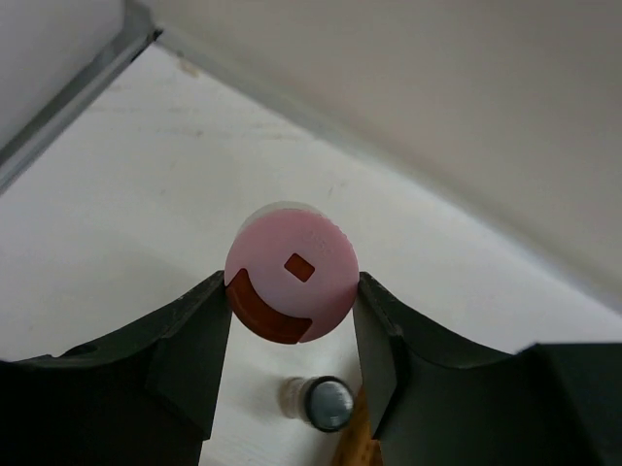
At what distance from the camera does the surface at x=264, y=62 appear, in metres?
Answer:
Roughly 0.498 m from the viewpoint.
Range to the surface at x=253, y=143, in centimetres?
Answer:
Estimated at 47.7 cm.
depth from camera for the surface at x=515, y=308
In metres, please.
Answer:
0.507 m.
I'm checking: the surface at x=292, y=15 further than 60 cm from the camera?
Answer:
No
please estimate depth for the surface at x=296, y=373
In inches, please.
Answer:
It's 15.6 in away.
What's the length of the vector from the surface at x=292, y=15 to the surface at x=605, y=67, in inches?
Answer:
About 12.2 in apart.
